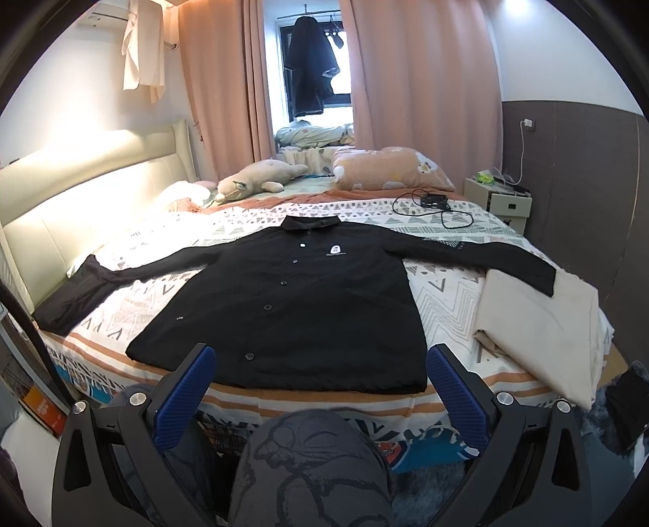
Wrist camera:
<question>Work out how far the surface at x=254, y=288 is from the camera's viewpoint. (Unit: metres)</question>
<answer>around 0.506 m</answer>
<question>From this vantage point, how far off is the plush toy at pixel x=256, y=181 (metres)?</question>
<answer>around 1.427 m</answer>
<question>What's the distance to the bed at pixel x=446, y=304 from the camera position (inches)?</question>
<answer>around 16.1 in</answer>
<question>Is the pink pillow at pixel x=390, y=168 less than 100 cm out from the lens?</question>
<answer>nope</answer>
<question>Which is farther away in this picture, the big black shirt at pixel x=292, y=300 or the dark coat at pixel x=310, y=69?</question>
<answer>the dark coat</answer>
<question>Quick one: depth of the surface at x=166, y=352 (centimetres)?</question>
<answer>around 33.1 cm</answer>
